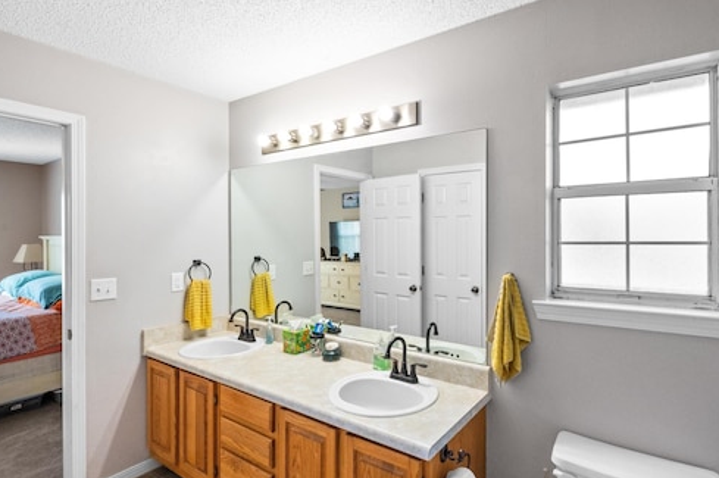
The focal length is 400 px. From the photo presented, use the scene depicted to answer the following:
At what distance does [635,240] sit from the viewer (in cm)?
148

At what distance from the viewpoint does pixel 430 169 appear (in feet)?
6.28

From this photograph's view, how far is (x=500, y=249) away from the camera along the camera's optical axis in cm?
170

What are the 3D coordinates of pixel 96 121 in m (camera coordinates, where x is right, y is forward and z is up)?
(-1.45, 2.40, 0.66)

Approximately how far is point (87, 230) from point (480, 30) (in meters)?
2.30

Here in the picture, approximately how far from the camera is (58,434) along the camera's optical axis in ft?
10.6

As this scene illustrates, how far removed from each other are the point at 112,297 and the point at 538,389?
2.32 m

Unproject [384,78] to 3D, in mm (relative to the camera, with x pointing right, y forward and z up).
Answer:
(142, 2097, 853)

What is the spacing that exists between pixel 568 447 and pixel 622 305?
574mm

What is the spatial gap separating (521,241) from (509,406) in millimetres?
714

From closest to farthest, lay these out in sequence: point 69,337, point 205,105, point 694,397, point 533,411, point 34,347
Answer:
point 694,397
point 533,411
point 69,337
point 205,105
point 34,347

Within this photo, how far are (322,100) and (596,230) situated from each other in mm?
1664

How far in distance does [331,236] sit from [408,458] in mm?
1288

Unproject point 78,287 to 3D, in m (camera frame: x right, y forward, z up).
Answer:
(-1.49, 2.33, -0.26)

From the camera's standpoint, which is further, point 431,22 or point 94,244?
point 94,244

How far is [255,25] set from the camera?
1904 millimetres

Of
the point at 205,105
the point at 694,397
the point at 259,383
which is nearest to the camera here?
the point at 694,397

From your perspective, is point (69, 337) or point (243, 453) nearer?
point (243, 453)

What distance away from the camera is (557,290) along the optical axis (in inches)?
63.9

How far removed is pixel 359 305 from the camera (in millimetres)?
2242

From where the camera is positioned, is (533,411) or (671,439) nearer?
(671,439)

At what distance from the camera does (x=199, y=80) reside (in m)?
2.58

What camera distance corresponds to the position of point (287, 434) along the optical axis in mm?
1777
